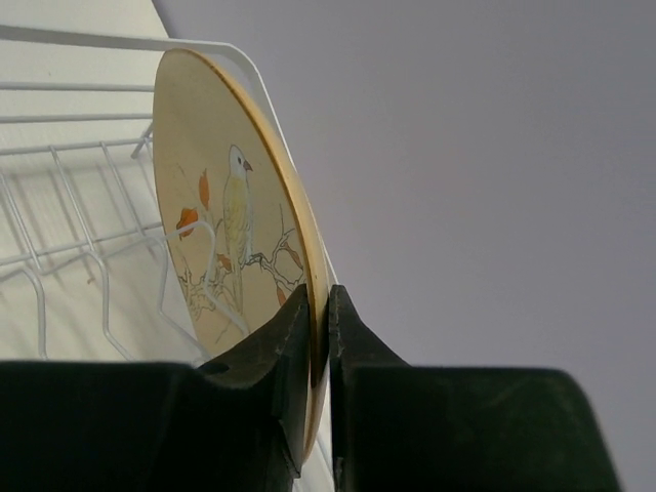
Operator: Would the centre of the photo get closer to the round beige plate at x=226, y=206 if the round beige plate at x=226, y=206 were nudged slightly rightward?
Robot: Yes
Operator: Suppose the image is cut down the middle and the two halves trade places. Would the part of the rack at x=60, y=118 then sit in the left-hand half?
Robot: No
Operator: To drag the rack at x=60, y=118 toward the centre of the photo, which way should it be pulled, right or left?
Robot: Right
